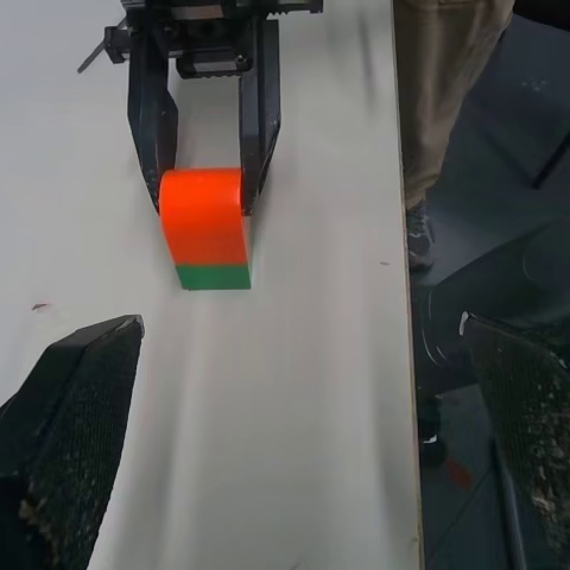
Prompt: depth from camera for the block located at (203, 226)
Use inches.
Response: The block located at (203, 226) sits about 6.9 inches away.

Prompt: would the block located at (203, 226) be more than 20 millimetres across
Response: Yep

